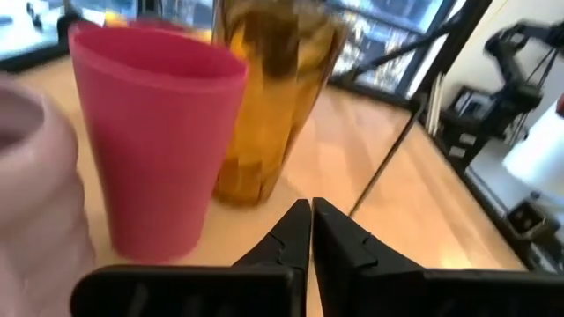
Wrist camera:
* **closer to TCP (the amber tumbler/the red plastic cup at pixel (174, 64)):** amber tumbler
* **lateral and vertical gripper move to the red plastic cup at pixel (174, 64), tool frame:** 0.075 m to the left / 0.052 m up
